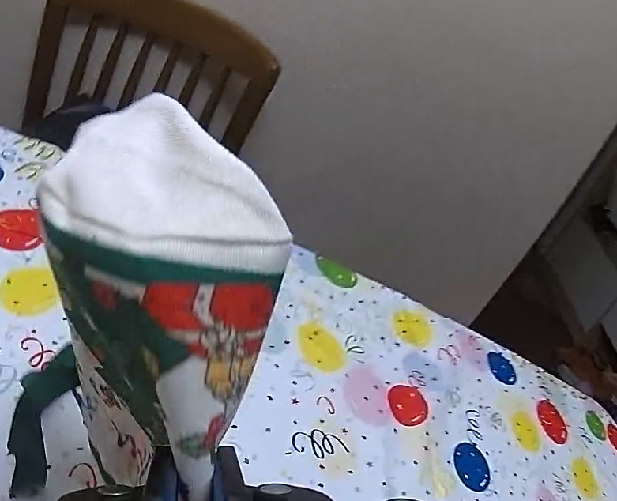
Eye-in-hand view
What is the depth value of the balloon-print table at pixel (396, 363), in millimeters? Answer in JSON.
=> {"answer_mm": 473}
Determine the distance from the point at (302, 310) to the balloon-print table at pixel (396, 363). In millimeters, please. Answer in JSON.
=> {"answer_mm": 89}
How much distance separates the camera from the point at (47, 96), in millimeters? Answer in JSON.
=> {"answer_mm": 1054}
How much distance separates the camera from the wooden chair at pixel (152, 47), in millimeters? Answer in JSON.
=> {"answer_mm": 1040}
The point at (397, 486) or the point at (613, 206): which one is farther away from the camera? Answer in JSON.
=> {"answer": "point at (613, 206)"}
